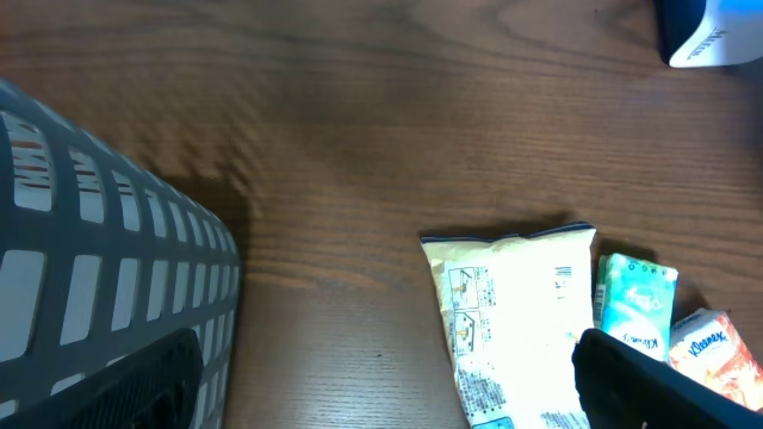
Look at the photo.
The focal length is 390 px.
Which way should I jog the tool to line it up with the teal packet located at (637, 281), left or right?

right

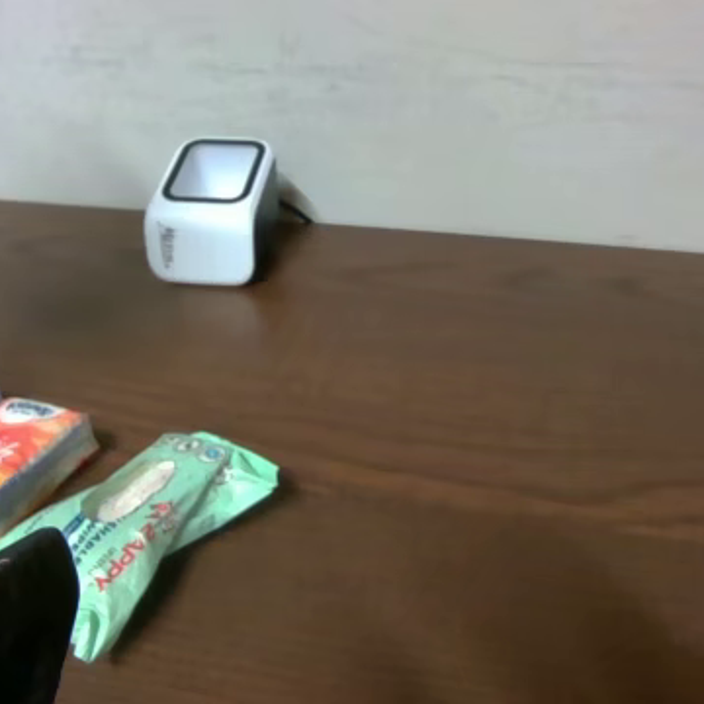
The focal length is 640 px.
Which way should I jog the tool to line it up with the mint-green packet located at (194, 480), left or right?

left

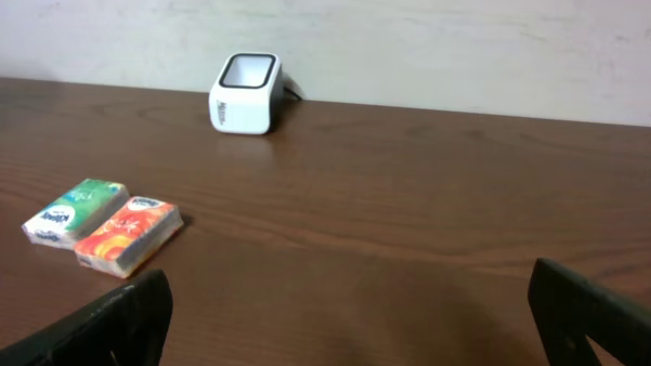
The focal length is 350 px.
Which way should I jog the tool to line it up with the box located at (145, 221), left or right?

left

